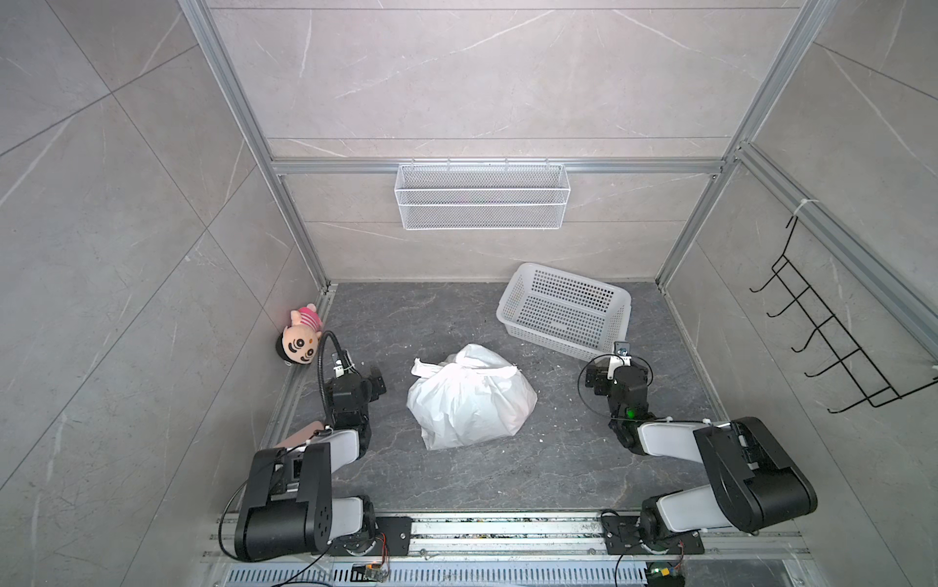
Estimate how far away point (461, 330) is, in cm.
110.5
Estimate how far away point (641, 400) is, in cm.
71.4
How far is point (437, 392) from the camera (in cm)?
73.4
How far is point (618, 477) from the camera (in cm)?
83.2
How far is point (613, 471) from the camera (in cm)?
84.2
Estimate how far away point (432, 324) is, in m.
1.120
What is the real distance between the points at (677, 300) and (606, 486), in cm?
72.3
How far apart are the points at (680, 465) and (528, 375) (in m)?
0.420
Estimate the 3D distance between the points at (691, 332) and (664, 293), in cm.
19.2
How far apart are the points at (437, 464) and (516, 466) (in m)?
0.188
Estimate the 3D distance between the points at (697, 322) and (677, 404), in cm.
29.6
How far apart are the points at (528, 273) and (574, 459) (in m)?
0.563
